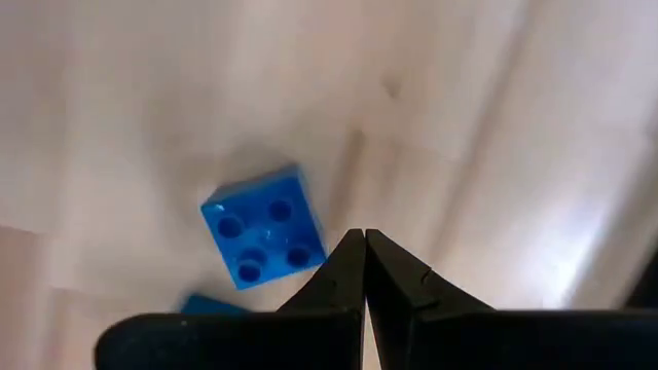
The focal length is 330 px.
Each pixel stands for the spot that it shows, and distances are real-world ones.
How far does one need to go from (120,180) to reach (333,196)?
0.247ft

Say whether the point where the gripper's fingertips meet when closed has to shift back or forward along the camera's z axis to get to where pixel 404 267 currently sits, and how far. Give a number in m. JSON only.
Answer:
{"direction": "back", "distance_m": 0.032}

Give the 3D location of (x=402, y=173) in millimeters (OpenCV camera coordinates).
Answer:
(25, -5, 125)

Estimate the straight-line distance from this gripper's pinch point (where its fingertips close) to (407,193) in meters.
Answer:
0.030

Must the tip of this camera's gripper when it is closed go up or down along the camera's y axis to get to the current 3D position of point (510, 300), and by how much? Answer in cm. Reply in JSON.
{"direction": "down", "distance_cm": 3.2}

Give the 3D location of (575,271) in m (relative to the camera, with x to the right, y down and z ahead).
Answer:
(0.104, 0.037, 0.145)

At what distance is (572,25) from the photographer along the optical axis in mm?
117

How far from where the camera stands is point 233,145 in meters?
0.117

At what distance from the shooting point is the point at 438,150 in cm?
12.5

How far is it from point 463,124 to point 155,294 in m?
0.133

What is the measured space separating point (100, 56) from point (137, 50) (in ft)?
0.038

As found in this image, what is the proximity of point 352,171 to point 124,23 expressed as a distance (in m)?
0.087

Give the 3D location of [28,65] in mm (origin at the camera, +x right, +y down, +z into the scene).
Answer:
(-96, -38, 104)

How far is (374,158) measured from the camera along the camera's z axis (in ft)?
0.404

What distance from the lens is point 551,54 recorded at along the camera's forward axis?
0.391 ft

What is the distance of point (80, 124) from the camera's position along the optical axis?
4.34 inches

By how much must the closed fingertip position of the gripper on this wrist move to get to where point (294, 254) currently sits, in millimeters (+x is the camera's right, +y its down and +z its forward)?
(-24, 4, 0)

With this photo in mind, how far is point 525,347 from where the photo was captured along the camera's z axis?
0.036 metres

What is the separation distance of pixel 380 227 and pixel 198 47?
0.294 ft

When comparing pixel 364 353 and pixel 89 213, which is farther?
pixel 364 353

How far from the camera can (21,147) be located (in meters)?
0.110

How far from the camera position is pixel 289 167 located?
0.121 metres

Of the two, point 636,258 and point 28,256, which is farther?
point 636,258

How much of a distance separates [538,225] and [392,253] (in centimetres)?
8.6
